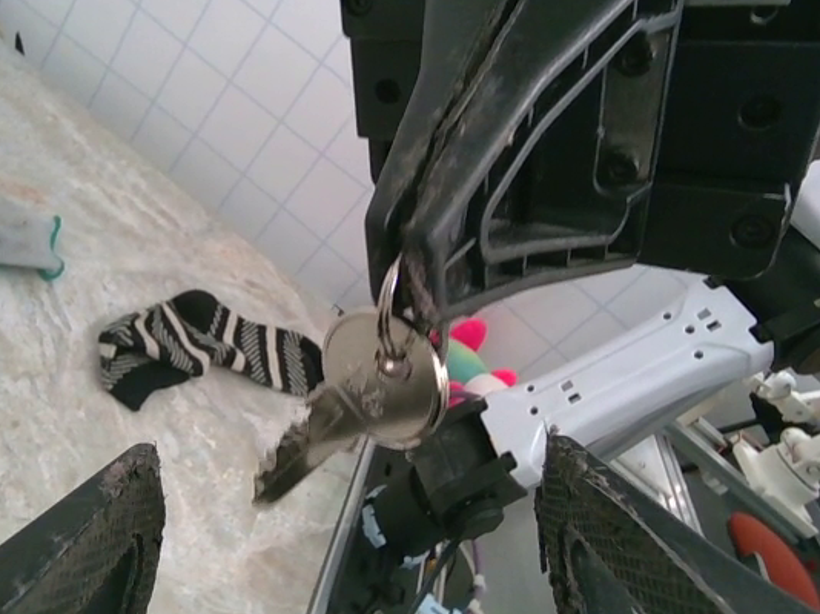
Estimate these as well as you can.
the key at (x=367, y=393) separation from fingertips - 2.0 cm
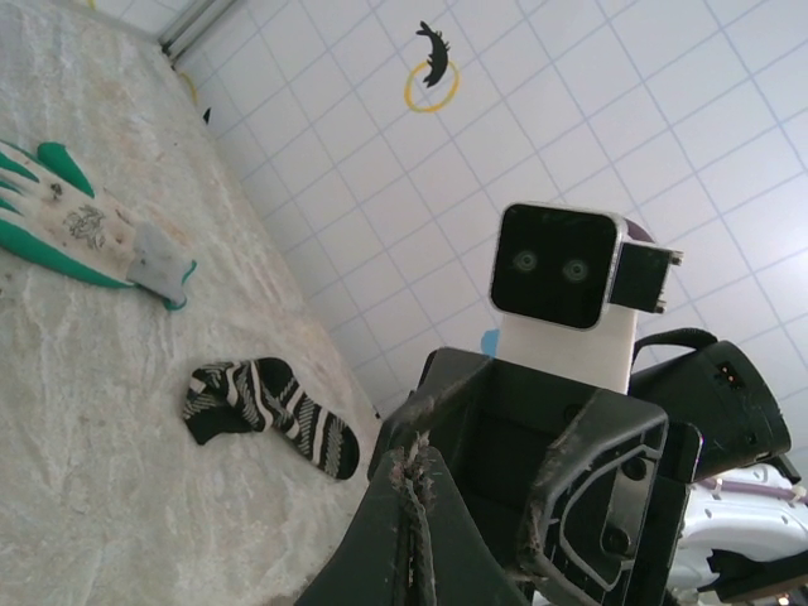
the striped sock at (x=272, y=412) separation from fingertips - 43.8 cm
